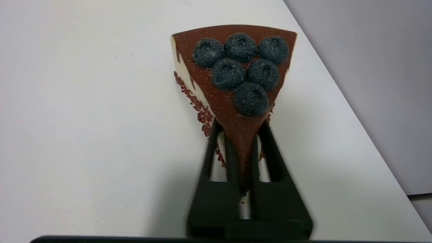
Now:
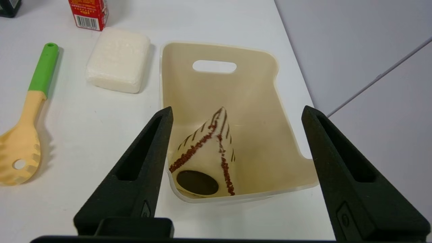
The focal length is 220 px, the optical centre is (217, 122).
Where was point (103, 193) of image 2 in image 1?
on the gripper
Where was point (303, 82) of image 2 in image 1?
out of view
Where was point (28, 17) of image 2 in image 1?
out of view
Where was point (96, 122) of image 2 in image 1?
out of view
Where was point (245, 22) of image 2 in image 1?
out of view
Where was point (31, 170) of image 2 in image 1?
out of view
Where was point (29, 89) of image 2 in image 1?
out of view
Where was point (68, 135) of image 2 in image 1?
out of view
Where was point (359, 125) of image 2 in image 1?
out of view
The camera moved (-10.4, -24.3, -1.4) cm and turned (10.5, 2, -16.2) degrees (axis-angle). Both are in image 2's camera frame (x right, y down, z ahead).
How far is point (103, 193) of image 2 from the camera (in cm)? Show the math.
In image 1: it moves with the camera, so can't triangulate
Depth ≈ 6.8 cm
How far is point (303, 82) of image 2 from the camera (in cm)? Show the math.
In image 1: out of view, so can't triangulate
Depth ≈ 38.4 cm
